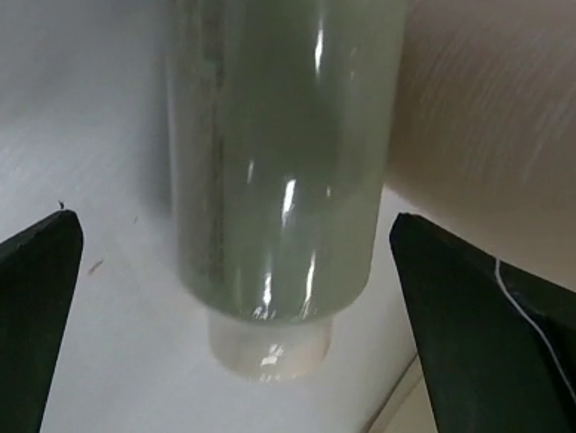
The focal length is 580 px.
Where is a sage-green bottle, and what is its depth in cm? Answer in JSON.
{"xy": [274, 165], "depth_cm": 15.6}
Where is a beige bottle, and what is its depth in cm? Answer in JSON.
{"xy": [541, 150], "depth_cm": 15.4}
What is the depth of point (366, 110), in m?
0.157
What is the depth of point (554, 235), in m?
0.153
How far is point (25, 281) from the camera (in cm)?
11.1
